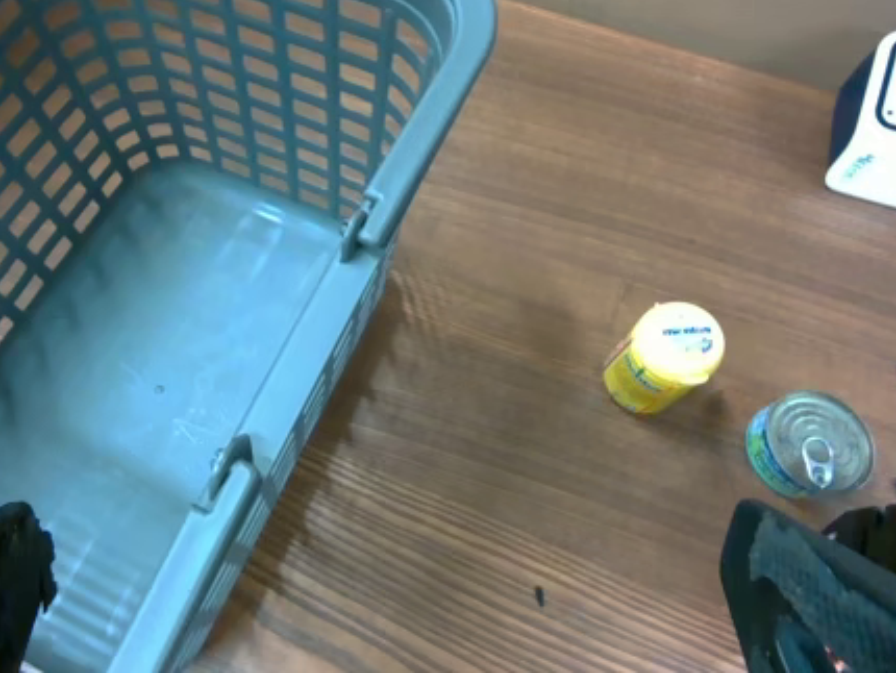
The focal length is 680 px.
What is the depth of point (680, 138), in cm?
62.7
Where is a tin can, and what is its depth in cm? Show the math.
Position in the image: (809, 440)
Edge pixels: (810, 392), (810, 494)
Size in the image = 494 - 392 = 102 px
True size ≈ 7.3 cm
Depth = focal length · true size / size in the image = 680 · 7.3 / 102 = 48.7 cm
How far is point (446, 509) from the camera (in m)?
0.48
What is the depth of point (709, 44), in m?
0.68
